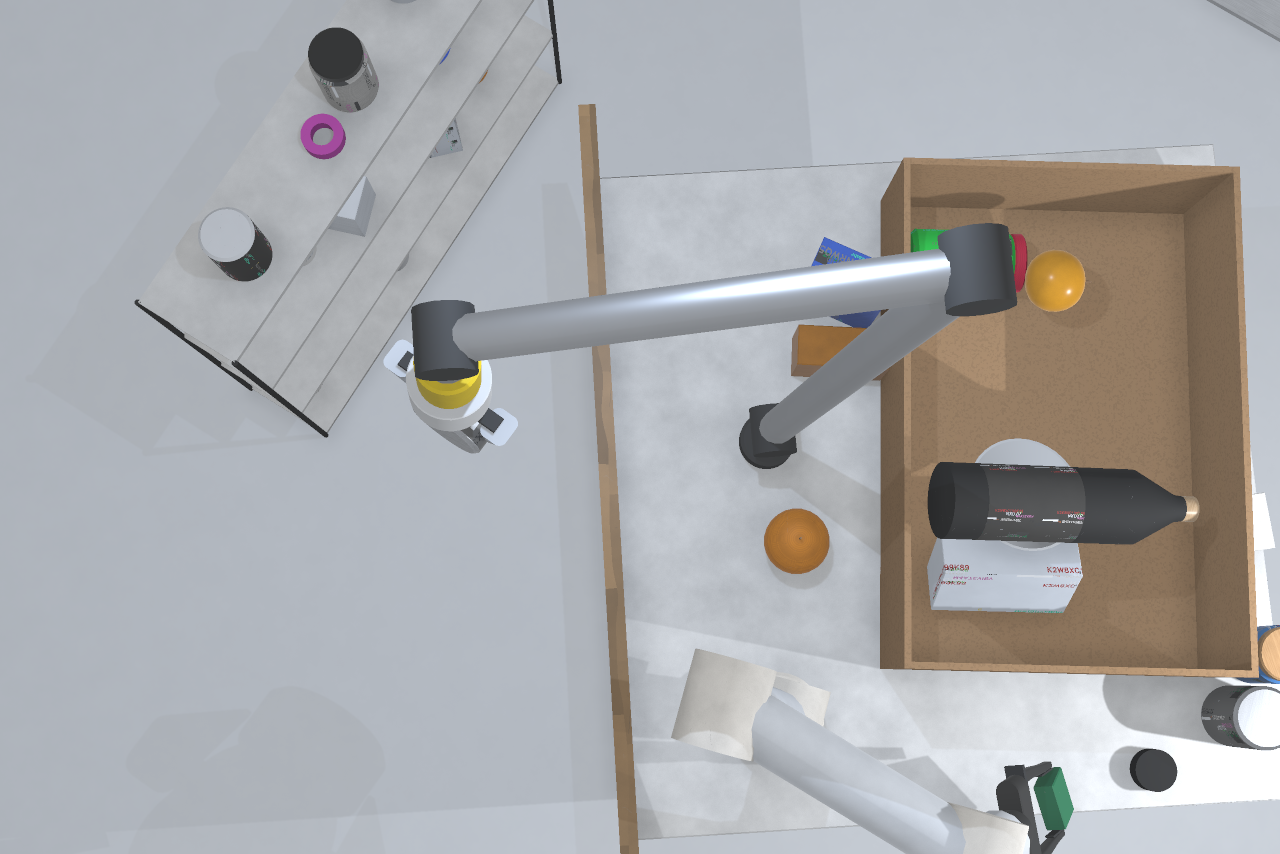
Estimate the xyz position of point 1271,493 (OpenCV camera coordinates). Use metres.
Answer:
(1.117, 0.118, 2.727)

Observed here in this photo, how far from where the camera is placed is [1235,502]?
1.80 metres

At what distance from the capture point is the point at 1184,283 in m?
1.98

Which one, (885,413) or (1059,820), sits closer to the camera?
(1059,820)

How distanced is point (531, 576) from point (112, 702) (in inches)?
29.54

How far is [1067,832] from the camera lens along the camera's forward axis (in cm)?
263.2

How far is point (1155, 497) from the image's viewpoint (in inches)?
69.62

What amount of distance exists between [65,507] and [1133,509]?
1836 millimetres

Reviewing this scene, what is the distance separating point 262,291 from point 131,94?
3.054ft

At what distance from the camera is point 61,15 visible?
112.18 inches

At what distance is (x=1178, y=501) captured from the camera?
1.80 meters

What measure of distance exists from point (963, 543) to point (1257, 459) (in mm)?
1153

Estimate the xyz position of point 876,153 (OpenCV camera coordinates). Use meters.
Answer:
(0.433, -0.500, 2.820)

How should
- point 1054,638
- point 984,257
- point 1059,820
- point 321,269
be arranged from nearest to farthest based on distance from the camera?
point 984,257
point 1059,820
point 1054,638
point 321,269

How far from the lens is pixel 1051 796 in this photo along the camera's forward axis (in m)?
1.77

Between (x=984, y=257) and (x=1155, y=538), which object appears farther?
(x=1155, y=538)

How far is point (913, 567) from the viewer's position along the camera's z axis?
6.304 feet
